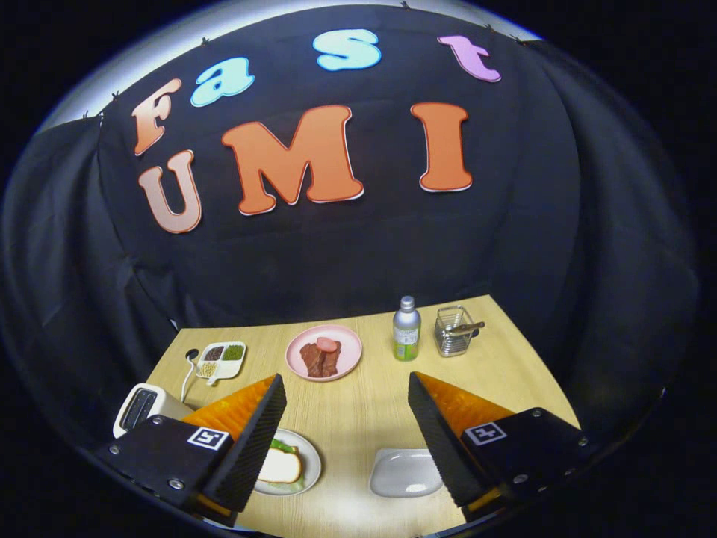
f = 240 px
Along the camera's viewing axis, the small bottle at (407, 329) is 49.1 centimeters out.
In this image, the depth of the wooden table at (369, 411) is roughly 42.7 centimeters.
Along the camera's viewing axis, the spot at (487, 125) is 49.3 centimeters out.
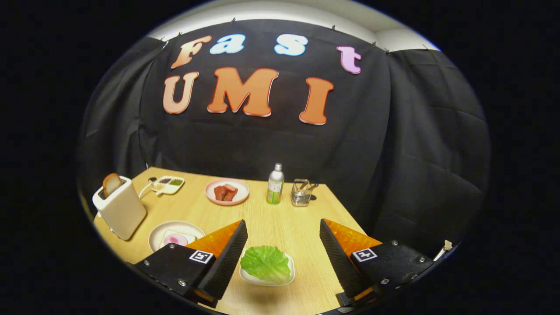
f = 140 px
Along the camera's viewing axis, the green label at (275, 185) is 55.0 centimeters out.
In this image, the depth of the spot at (206, 179) is roughly 71.9 centimeters.
Along the camera's viewing axis, the spot at (265, 213) is 51.8 centimeters out.
